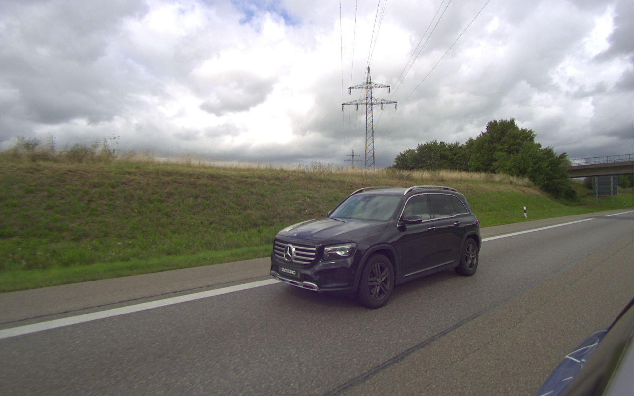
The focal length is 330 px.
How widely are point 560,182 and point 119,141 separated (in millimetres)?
55592

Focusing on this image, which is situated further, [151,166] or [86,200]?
[151,166]

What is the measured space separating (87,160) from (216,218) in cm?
469

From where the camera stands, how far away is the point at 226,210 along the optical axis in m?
11.7

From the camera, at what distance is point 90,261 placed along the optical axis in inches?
299

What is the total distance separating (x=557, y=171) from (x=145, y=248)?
5867 centimetres

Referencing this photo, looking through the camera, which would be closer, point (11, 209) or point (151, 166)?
point (11, 209)

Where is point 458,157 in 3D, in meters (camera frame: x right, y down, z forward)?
(28.39, -6.91, 64.01)

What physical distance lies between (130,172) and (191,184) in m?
1.96

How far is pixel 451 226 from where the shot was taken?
5.64m

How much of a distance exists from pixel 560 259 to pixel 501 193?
25.6m

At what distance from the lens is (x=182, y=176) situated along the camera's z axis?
11997 millimetres

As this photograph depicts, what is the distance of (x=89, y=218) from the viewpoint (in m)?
8.99

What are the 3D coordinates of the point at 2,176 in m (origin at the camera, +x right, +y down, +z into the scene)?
(-8.25, -0.46, 8.73)

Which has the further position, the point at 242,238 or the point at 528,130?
the point at 528,130

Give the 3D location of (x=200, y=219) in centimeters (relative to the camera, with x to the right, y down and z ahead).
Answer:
(-370, 82, 1079)

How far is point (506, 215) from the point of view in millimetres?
23899

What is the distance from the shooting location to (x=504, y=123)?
52.6 meters

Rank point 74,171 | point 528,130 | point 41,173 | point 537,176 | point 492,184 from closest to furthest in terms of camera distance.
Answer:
point 41,173
point 74,171
point 492,184
point 537,176
point 528,130

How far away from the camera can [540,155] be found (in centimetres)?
4454

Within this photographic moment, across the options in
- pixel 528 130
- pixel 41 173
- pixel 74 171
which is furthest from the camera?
pixel 528 130

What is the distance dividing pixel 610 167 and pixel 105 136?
216 ft

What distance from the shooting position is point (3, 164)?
29.8 feet
